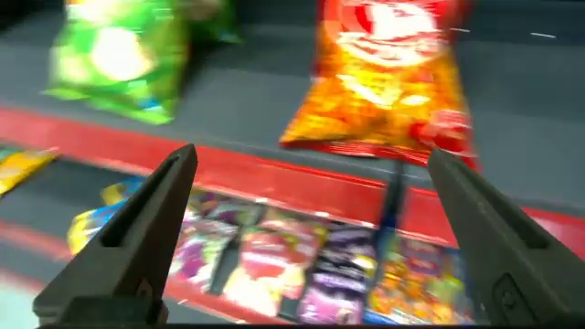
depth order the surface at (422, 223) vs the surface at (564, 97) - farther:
The surface at (564, 97).
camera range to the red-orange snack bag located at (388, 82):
20.8 cm.
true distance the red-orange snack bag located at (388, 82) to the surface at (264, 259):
44.5 cm.
